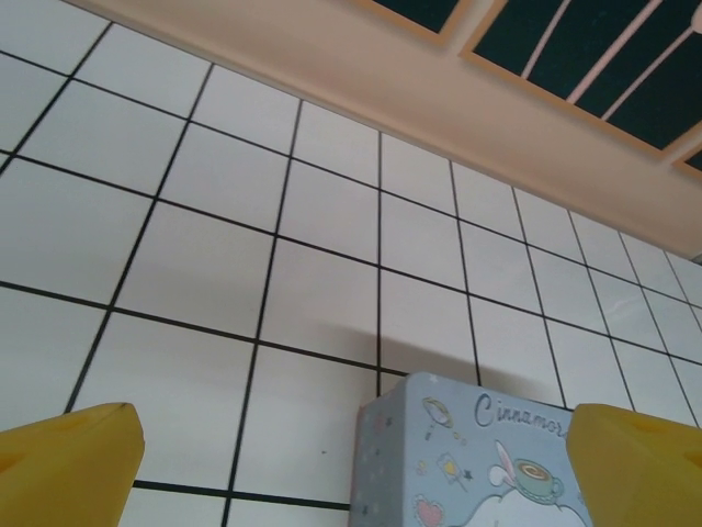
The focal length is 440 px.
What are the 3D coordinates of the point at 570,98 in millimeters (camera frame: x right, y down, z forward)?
(266, -201, 516)

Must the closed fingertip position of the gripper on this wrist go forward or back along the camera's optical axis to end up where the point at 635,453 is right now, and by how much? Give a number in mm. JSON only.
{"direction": "back", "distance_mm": 20}

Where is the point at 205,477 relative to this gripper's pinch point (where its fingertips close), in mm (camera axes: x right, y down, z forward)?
(-87, 91, 163)

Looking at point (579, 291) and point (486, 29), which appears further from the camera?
point (579, 291)

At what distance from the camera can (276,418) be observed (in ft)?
0.958

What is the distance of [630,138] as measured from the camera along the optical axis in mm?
557

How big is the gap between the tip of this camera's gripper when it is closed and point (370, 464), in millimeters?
202

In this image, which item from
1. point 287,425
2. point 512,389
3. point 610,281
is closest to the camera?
point 287,425

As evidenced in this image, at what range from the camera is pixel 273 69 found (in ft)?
1.601

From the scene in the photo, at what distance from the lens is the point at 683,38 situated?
459 mm

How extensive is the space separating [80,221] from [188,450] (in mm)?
178

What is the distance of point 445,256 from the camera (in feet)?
1.477

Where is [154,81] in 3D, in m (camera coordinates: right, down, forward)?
(-0.185, -0.174, 0.408)

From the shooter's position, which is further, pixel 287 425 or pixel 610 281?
pixel 610 281

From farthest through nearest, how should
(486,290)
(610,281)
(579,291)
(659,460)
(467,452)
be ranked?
(610,281)
(579,291)
(486,290)
(467,452)
(659,460)

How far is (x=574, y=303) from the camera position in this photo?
1.645ft

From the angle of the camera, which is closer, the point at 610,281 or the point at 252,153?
the point at 252,153

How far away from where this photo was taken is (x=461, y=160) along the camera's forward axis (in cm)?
56.3

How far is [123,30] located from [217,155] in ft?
0.571

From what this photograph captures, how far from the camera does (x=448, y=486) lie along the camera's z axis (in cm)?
23.6

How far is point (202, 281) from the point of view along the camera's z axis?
0.322m

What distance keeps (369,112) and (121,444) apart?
0.495 metres

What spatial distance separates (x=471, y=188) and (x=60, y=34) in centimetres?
45.2

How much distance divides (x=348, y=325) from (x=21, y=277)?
0.744 feet

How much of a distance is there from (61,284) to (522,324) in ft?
1.324

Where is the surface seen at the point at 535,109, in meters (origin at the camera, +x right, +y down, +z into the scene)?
(0.229, -0.192, 0.528)

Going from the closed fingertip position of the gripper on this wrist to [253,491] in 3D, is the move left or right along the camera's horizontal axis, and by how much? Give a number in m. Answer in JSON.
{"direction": "left", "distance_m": 0.059}
